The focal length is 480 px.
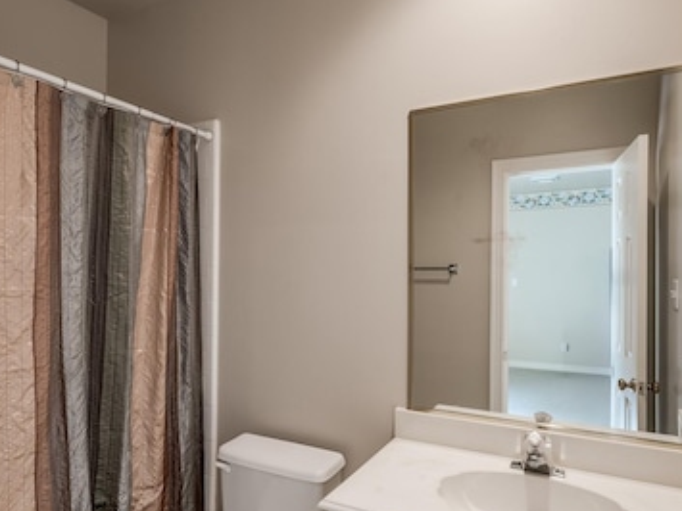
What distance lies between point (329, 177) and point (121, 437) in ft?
3.76

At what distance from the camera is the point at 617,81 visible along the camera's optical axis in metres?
1.36

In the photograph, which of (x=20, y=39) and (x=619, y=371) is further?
(x=20, y=39)

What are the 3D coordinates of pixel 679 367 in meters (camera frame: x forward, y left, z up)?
(1.27, -0.87, -0.29)

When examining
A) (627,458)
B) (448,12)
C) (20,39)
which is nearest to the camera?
(627,458)

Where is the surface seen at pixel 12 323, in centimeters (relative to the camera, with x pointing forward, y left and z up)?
(133, 93, -20)

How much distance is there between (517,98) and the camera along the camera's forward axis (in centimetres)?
148

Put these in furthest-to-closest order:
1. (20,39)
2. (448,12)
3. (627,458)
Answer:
(20,39)
(448,12)
(627,458)

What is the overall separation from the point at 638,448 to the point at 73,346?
1.63 metres

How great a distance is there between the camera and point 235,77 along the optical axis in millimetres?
1982

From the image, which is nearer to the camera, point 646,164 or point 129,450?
point 646,164

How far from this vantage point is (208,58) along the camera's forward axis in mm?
2052

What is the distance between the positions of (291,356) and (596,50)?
138 cm

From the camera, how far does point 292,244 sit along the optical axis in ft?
5.99

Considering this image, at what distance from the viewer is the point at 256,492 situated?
165 cm

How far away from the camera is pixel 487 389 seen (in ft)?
4.92

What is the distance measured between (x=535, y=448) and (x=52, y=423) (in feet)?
4.57

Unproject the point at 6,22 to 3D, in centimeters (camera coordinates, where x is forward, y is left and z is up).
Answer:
(195, 137, 95)

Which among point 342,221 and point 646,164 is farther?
point 342,221

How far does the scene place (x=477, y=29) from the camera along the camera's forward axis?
1.54 m

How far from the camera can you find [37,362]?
1.39 m

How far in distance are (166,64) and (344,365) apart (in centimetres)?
155

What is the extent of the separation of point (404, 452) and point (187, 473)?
2.97 ft
